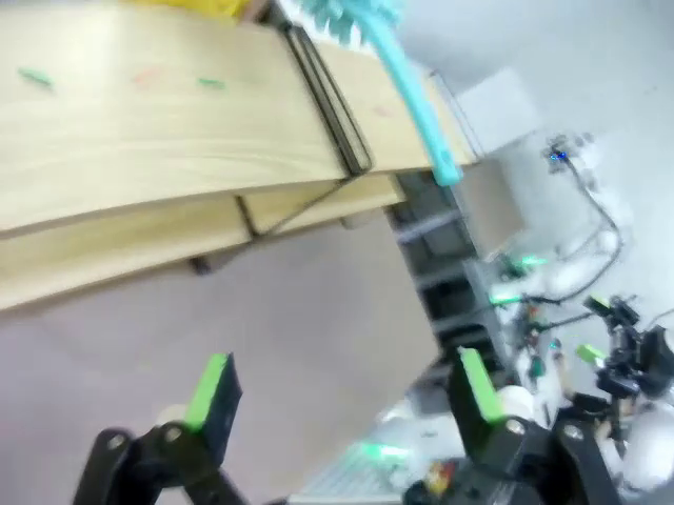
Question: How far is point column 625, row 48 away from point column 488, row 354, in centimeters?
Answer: My estimate is 266.1 cm.

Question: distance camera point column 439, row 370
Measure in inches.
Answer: It's roughly 81.9 in from the lens.

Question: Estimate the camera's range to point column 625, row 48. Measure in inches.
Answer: Maybe 82.7 in.

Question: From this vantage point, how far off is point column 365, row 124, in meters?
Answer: I'd say 0.432 m.

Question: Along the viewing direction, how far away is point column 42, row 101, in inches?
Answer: 6.9 in, roughly.

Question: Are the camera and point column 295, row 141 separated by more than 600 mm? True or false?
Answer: false

